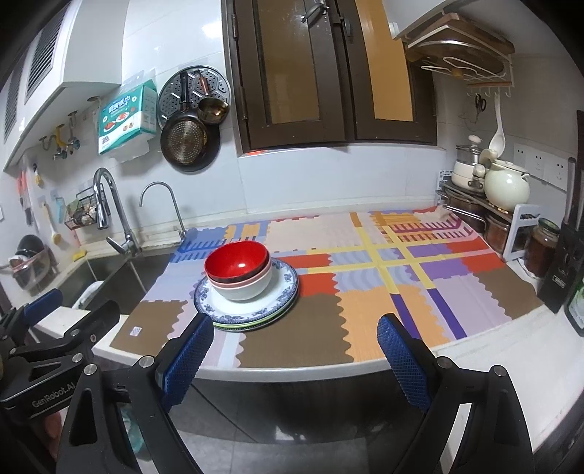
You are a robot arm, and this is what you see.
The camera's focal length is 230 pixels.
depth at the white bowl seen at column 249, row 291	386 mm
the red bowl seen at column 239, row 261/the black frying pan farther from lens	The black frying pan
